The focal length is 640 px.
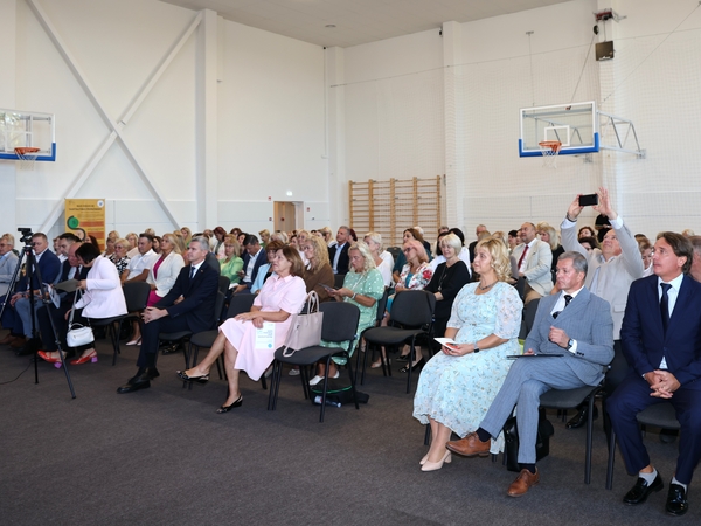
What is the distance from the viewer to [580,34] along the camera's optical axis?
1211 cm

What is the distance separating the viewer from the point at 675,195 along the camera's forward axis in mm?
11137

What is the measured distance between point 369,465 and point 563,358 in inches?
48.5

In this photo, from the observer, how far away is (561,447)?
3.88m

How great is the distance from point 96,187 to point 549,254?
859 cm

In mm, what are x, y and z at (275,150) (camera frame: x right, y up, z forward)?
(-1733, 2594, 14643)

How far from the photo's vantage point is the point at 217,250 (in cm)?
1055

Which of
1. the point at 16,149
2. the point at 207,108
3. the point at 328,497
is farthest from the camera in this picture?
the point at 207,108

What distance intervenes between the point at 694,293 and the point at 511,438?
121 cm

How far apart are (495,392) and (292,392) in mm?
2089

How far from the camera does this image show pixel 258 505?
10.2ft

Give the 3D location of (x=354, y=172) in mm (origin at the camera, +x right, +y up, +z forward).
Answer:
(102, 2231, 15656)

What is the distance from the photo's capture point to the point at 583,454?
376 centimetres

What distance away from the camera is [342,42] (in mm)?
15268

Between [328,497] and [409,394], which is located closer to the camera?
[328,497]

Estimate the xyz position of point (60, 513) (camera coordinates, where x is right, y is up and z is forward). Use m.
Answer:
(-1.38, -1.20, 3.05)

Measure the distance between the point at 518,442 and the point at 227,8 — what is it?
38.9 ft

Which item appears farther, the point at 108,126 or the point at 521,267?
the point at 108,126

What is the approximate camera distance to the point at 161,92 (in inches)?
500

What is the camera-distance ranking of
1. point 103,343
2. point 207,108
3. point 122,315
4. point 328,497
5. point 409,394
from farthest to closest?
1. point 207,108
2. point 103,343
3. point 122,315
4. point 409,394
5. point 328,497

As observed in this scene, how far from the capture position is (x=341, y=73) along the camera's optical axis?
1575 cm

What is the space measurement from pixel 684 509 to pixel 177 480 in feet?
8.24

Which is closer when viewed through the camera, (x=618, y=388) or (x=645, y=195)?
(x=618, y=388)
